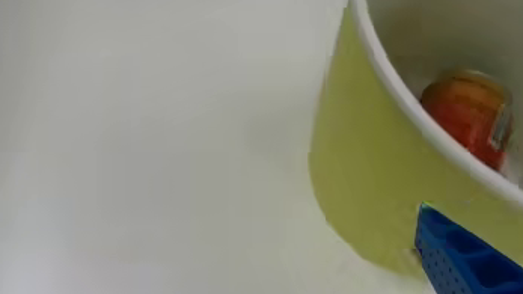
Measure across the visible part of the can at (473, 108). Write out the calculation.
Actual size ~ 6.2 cm
Endpoints: (442, 77), (507, 142)
Size in the image = sqrt((507 - 442)**2 + (142 - 77)**2) = 92 px
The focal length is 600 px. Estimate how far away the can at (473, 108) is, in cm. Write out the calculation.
Depth = focal length * actual size / size in the image = 600 * 6.2 / 92 = 40.4 cm
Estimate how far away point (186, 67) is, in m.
0.49
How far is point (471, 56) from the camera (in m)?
0.45
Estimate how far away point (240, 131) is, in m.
0.47
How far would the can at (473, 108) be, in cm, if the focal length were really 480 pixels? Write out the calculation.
Depth = focal length * actual size / size in the image = 480 * 6.2 / 92 = 32.3 cm
